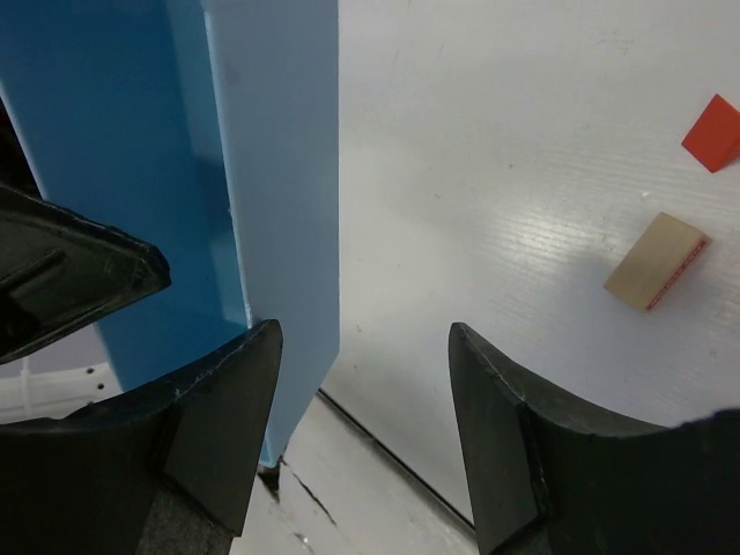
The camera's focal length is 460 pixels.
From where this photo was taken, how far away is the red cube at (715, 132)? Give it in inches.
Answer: about 10.5 inches
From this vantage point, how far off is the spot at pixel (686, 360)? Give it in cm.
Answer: about 27.5 centimeters
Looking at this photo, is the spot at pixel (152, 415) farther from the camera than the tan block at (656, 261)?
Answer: no
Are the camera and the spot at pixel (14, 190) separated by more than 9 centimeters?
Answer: yes
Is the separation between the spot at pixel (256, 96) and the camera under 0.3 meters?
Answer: yes
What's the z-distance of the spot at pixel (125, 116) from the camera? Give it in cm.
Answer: about 16.4 centimeters
